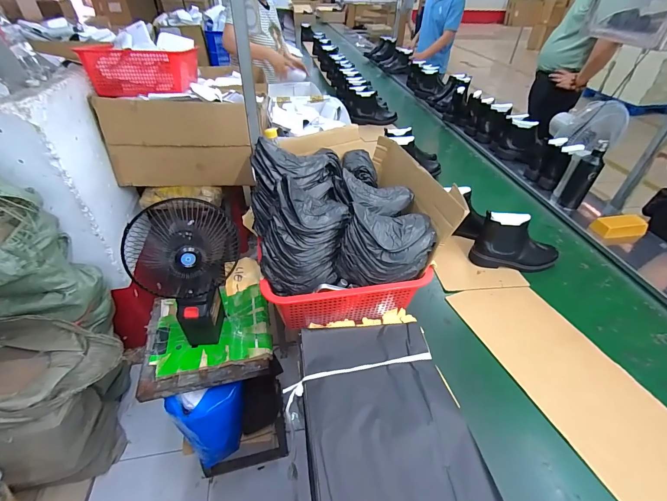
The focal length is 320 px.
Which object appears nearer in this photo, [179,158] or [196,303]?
[196,303]

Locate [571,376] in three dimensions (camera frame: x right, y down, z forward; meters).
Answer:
(0.552, 0.292, 0.747)

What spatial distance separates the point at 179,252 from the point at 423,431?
1.738ft

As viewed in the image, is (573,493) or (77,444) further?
(77,444)

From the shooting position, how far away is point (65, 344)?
3.315 feet

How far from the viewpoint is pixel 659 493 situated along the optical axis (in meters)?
0.563

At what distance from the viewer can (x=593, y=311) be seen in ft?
2.855

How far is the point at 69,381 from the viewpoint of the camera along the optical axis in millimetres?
923

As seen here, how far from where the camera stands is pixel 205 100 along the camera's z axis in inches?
45.76

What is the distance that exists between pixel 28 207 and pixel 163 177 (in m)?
0.506

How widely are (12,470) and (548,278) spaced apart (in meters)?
1.656

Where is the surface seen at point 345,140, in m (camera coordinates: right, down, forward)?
(0.034, -0.318, 0.933)

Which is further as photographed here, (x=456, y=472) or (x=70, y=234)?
(x=70, y=234)

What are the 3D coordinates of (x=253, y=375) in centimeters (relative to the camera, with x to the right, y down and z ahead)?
(-19.9, 31.2, 80.5)

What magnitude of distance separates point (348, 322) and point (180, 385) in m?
0.431

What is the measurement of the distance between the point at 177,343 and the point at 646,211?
5.679 ft

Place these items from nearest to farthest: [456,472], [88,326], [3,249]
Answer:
[456,472] < [3,249] < [88,326]

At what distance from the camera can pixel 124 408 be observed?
134.6 centimetres

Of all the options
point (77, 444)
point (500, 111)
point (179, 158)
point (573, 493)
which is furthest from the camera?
point (500, 111)

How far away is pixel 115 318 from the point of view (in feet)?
4.464

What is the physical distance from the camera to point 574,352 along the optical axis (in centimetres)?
77.6

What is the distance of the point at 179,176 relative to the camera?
135.8 cm

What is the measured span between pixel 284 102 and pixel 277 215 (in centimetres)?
129.2
